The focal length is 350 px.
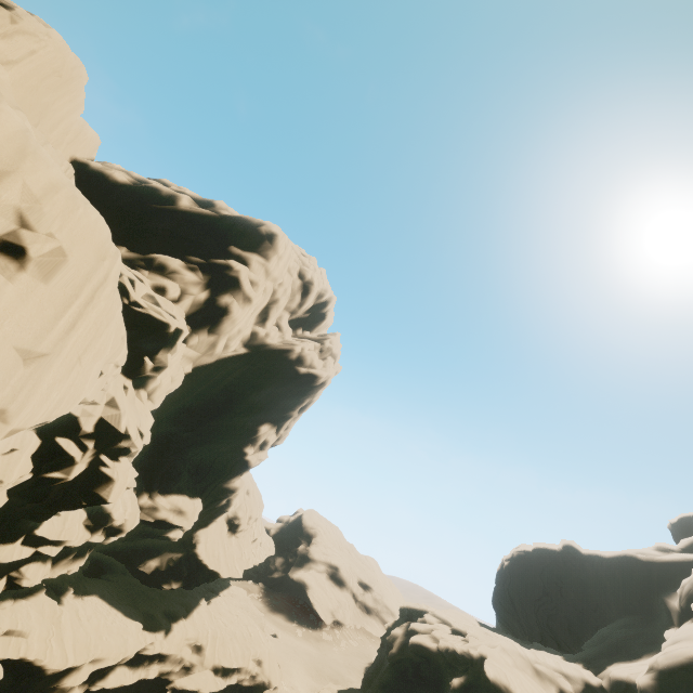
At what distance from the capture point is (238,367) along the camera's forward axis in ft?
107

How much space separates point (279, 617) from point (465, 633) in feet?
185

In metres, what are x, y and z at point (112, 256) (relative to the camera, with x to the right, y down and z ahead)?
(-9.26, -3.57, 13.68)

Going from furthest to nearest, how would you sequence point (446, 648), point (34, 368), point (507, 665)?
1. point (446, 648)
2. point (507, 665)
3. point (34, 368)

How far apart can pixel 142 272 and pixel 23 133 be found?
11592 mm

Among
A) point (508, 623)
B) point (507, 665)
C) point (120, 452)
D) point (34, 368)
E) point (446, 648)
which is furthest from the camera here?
point (508, 623)

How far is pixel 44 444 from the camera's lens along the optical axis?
14789 millimetres

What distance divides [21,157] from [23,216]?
1.85m

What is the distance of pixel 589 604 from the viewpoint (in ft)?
135

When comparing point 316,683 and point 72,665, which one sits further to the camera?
point 316,683

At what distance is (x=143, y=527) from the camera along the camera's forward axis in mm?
33656

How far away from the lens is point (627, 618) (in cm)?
3459

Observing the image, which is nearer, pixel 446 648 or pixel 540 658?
pixel 540 658

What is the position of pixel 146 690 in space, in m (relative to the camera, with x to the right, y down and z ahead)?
(-18.94, 32.59, 32.84)

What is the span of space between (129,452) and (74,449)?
3251 mm

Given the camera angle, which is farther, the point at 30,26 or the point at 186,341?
the point at 186,341

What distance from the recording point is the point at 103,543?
27.4m

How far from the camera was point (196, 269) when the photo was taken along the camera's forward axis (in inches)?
963

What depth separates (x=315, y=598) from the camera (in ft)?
257

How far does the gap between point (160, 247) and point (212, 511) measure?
101 ft

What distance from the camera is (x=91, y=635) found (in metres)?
25.8

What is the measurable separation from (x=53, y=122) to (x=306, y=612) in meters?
92.9

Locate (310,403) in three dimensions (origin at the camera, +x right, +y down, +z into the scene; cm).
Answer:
(-458, 717, 4372)
